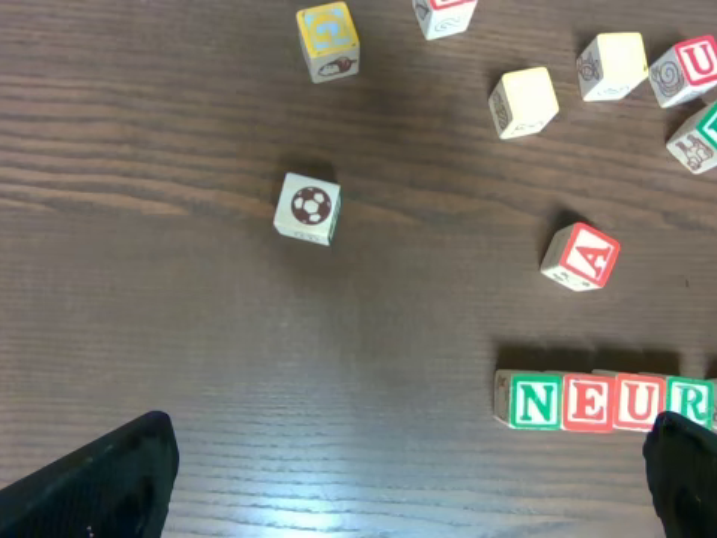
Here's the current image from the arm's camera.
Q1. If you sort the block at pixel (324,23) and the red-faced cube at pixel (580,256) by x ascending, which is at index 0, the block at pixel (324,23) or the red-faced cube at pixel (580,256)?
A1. The block

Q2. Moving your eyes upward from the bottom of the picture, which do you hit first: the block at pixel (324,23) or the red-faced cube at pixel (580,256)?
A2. The red-faced cube

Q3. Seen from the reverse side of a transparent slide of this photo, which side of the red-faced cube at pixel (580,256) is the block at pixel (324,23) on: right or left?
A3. Right

